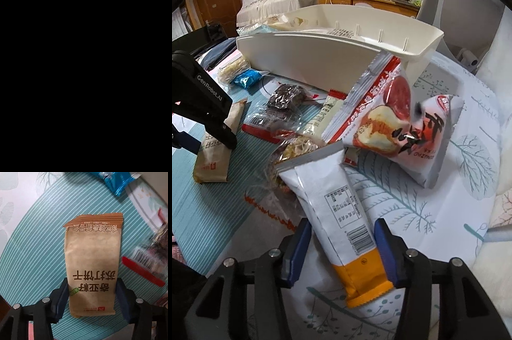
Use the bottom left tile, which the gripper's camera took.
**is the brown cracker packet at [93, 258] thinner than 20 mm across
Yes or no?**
no

